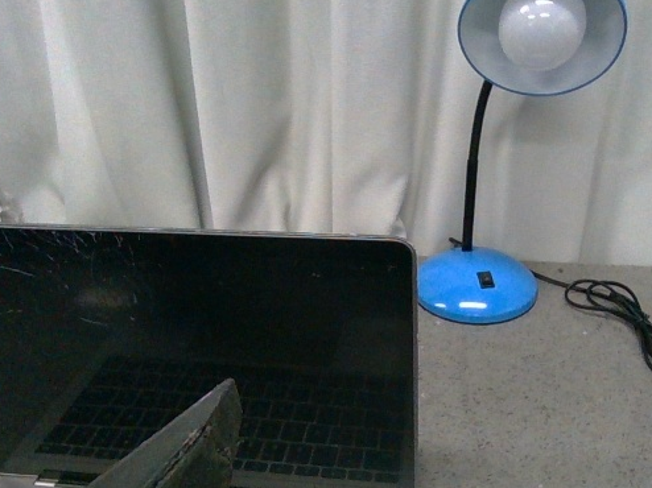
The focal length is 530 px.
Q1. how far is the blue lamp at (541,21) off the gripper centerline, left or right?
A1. Approximately 8.4 centimetres right.

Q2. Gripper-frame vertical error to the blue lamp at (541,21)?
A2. Move the gripper 4.2 centimetres up.

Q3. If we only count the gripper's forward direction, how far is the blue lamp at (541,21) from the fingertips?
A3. Estimated 31.6 centimetres.

